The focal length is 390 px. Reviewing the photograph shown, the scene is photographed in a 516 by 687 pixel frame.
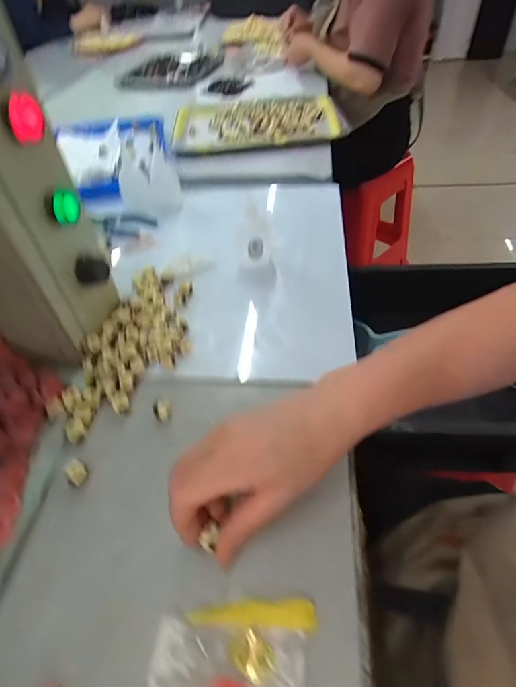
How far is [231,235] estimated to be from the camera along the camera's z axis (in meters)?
0.567

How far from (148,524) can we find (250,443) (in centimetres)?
10.5

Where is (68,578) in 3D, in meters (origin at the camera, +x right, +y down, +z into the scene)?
(-0.127, 0.158, 0.263)

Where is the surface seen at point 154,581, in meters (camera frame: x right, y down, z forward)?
(-0.069, 0.159, 0.263)

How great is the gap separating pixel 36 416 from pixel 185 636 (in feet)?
0.687

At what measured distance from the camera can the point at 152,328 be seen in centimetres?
41.4

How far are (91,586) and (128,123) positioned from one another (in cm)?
85.8

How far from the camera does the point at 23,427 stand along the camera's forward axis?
0.328 metres

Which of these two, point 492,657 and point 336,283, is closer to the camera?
point 492,657

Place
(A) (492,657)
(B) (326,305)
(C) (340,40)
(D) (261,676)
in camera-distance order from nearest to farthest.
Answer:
(D) (261,676) < (A) (492,657) < (B) (326,305) < (C) (340,40)

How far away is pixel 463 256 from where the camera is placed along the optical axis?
2283 mm

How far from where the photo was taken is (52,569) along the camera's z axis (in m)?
0.266

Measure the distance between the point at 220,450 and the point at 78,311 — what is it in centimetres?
21.3

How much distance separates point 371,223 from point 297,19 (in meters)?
0.726

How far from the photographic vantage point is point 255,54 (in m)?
1.220

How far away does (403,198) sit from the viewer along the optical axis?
1.449m

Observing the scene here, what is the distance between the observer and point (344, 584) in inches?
10.33

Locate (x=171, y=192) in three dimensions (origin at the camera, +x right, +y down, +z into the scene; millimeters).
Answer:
(-136, -239, 622)

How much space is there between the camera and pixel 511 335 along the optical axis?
0.966 feet

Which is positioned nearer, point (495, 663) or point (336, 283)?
point (495, 663)

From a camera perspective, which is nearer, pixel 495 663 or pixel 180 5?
pixel 495 663

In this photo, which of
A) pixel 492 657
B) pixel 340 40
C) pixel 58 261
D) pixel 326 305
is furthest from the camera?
pixel 340 40

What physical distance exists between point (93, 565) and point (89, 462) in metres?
0.079
